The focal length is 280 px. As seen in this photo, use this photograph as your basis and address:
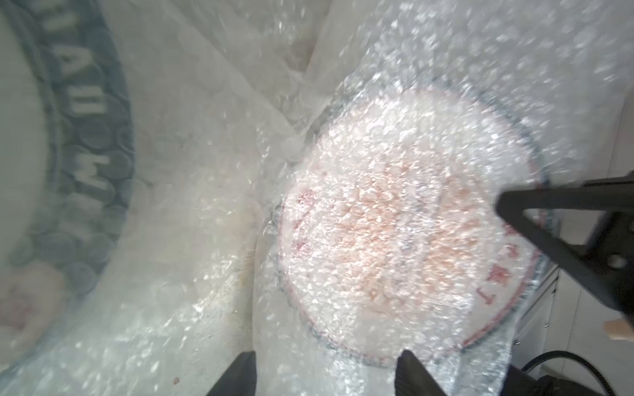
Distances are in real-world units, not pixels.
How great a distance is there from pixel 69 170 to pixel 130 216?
0.025m

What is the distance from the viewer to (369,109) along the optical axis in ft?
0.504

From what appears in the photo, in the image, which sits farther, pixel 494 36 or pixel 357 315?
pixel 357 315

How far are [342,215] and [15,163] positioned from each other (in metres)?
0.140

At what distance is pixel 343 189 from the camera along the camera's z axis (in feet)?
0.546

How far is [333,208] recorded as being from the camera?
0.552ft

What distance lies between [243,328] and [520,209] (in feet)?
0.611

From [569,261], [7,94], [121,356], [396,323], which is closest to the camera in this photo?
[7,94]

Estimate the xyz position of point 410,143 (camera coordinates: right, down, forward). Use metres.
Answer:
(0.056, -0.030, 0.162)

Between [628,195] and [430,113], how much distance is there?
0.376 feet

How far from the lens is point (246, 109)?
0.449ft

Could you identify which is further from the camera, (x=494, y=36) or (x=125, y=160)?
(x=494, y=36)

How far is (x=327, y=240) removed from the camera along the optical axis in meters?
0.173

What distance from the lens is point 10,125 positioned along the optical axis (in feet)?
0.321

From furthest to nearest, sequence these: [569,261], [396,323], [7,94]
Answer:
[396,323] → [569,261] → [7,94]

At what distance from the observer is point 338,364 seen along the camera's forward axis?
19.2 centimetres

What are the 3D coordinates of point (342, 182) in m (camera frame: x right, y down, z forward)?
(0.016, -0.009, 0.165)

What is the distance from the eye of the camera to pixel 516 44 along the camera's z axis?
137 mm

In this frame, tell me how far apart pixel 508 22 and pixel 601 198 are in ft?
0.345

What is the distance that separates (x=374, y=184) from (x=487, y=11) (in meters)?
0.102

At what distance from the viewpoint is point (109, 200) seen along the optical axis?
0.117m

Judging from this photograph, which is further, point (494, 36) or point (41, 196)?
point (494, 36)

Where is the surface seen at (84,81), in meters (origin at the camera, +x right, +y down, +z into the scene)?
(-0.084, -0.040, 0.105)
